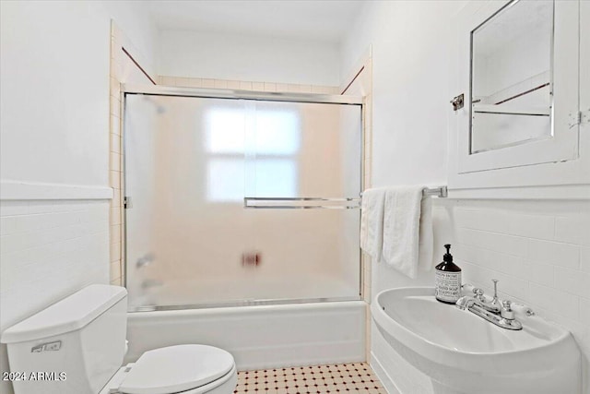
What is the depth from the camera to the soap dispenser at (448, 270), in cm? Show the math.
Opposite edges: (448, 243), (448, 304)
Physical size parallel to the image plane ≈ 21.8 cm
Size in pixels = 304 − 243 = 61 px
Focal length ≈ 320 px
Distance from the camera = focal length × physical size ÷ size in pixels = 320 × 21.8 ÷ 61 = 114.4 cm
